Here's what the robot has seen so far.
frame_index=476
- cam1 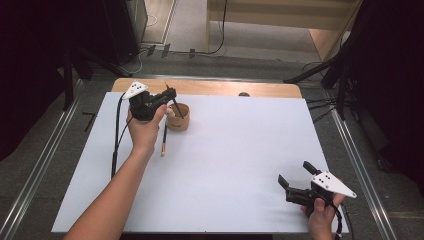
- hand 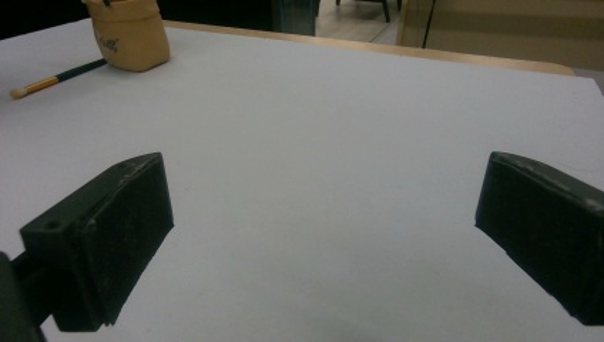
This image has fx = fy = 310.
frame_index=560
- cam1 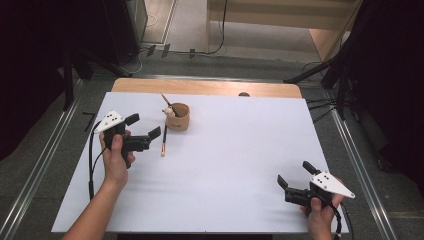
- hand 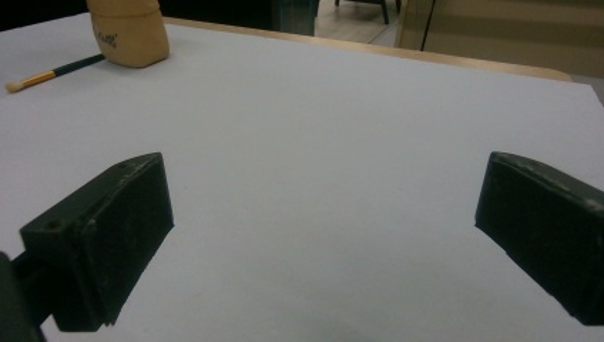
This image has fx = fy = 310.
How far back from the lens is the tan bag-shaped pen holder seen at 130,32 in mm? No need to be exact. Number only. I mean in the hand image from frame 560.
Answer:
346
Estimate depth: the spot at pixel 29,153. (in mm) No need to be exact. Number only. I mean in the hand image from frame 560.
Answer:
240
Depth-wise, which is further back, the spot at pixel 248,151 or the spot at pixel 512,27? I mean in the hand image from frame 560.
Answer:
spot at pixel 512,27
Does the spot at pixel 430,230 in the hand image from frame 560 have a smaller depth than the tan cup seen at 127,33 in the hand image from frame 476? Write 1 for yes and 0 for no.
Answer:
1
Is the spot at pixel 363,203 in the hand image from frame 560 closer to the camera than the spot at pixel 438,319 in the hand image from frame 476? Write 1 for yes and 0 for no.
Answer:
0
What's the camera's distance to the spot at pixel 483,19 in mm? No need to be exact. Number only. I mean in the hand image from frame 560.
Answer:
1297
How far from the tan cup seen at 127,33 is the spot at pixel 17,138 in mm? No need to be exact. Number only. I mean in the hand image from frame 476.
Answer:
159
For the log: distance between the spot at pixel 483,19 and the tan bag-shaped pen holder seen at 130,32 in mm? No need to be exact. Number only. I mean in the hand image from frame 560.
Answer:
1437
